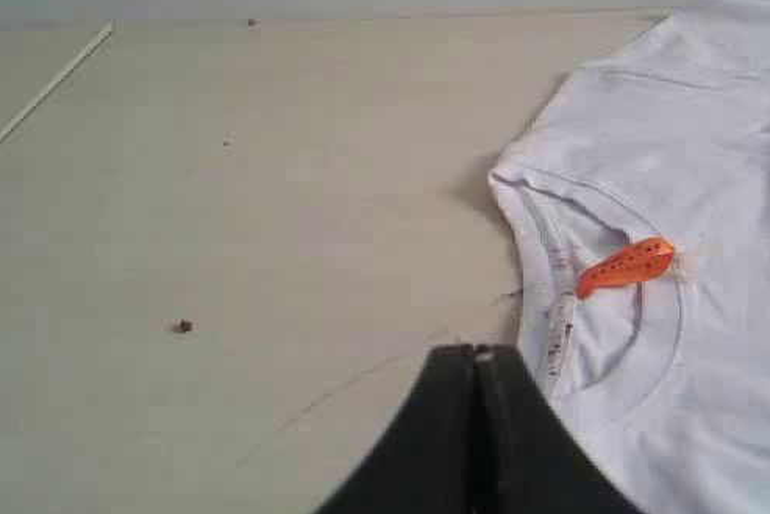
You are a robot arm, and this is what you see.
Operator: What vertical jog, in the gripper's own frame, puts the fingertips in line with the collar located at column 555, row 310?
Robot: Go 10.6 centimeters down.
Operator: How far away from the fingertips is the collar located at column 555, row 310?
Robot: That's about 24.9 centimeters.
